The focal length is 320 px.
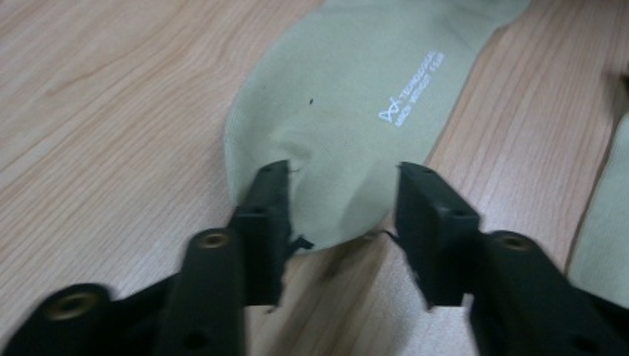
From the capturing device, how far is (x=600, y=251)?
0.118 metres

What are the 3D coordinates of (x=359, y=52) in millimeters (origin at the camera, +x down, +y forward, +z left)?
(-55, 141, -20)

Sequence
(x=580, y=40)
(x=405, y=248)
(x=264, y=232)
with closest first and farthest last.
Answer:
(x=264, y=232)
(x=405, y=248)
(x=580, y=40)

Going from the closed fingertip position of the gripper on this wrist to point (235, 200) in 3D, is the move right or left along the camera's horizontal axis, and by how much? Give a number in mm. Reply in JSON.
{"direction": "left", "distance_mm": 36}

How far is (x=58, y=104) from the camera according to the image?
0.134 m

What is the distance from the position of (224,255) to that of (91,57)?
13.4cm

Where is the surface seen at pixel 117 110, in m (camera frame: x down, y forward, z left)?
(-0.028, 0.134, 0.082)

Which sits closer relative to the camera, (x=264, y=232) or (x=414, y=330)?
(x=264, y=232)

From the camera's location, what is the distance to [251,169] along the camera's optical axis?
0.345 feet

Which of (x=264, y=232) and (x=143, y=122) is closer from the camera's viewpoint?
(x=264, y=232)

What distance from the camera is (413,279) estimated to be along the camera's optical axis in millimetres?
112

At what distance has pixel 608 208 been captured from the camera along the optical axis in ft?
0.407

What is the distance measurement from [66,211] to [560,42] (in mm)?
228

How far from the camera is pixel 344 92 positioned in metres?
0.134

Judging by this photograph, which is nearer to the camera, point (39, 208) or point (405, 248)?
point (405, 248)

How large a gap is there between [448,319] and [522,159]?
0.236 feet

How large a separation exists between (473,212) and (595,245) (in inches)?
3.34

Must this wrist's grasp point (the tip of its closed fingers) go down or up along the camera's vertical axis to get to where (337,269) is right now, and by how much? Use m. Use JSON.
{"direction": "down", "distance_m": 0.024}

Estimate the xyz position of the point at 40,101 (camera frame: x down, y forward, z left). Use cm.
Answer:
(-3.2, 13.5, 11.5)

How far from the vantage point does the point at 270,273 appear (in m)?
0.074

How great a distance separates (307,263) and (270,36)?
0.105m

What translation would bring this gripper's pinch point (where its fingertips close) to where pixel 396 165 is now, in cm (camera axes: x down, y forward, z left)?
(-1.2, 0.1, -2.0)

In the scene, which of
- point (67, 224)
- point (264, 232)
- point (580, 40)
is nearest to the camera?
point (264, 232)

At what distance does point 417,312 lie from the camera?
0.108 metres

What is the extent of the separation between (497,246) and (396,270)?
0.051 metres

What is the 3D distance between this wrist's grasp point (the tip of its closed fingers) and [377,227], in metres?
0.016

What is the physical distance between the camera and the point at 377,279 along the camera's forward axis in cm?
11.2
